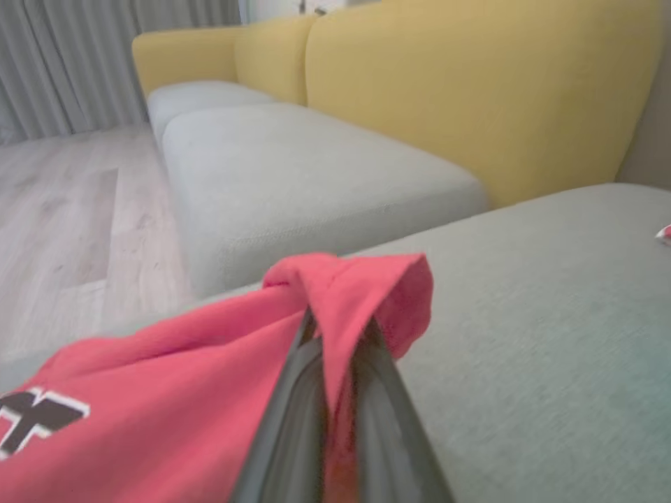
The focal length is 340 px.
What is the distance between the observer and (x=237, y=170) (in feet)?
2.232

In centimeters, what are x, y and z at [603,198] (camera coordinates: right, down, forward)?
(39.9, -8.0, 49.8)

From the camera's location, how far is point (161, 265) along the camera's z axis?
1063 mm

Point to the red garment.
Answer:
(351, 293)

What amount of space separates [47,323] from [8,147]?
253.5cm

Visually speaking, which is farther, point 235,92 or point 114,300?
point 235,92

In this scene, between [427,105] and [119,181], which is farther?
[119,181]

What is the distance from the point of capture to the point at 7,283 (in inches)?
39.68

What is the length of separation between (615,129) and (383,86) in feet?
1.903

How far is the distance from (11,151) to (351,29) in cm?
267.6

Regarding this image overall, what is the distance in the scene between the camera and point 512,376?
0.220 metres

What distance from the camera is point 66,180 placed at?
5.841 ft

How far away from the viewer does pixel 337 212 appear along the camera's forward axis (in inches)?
22.22

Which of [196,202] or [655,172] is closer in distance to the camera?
[196,202]

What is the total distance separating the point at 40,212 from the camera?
4.743 ft

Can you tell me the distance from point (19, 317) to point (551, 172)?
1.317m

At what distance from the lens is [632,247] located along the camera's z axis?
0.356 m

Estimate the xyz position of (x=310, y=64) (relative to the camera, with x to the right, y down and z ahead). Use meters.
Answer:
(-0.097, -0.742, 1.378)
